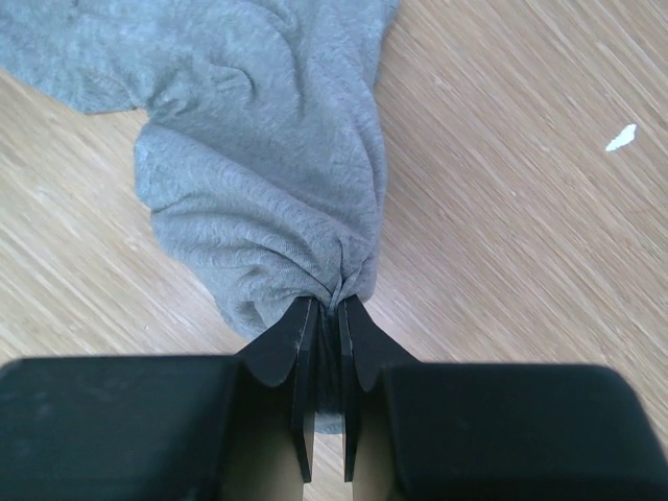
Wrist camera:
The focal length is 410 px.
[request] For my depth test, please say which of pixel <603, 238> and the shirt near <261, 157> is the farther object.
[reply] Pixel <603, 238>.
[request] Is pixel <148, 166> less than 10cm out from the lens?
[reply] No.
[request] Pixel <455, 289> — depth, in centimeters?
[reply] 31.9cm.
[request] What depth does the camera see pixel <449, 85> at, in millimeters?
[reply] 305mm.
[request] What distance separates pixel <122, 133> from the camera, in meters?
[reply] 0.300m.
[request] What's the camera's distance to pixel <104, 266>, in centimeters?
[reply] 30.9cm.
